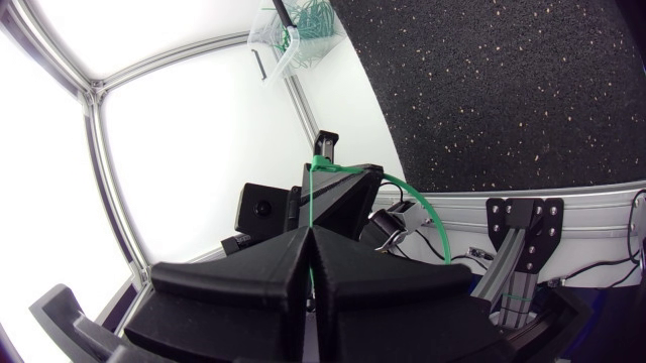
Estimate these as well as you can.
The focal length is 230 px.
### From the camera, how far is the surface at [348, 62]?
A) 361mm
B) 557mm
B

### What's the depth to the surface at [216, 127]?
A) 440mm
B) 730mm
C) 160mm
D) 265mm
B

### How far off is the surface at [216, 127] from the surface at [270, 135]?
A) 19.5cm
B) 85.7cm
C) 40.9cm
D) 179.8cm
A

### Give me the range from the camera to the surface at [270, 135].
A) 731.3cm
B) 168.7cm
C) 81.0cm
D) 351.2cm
C

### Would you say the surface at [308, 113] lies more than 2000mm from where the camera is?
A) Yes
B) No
B

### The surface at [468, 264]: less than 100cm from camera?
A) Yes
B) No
A

